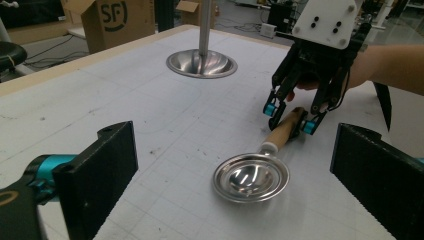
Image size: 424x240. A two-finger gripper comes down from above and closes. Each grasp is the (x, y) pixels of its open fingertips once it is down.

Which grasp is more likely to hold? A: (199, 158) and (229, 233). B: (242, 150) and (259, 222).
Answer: B

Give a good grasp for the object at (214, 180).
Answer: [[238, 152], [264, 217]]

